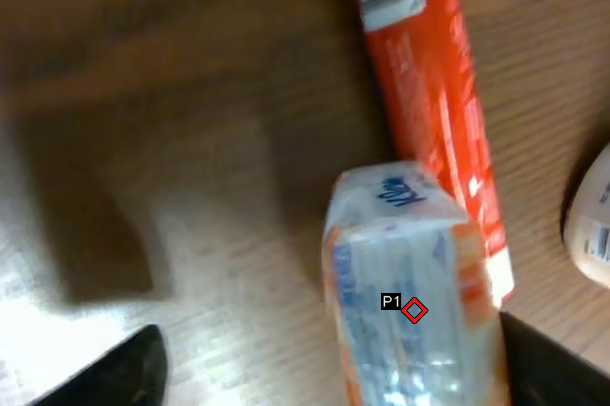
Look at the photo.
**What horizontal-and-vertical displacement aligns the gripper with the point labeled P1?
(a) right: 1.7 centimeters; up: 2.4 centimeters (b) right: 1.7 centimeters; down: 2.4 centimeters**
a

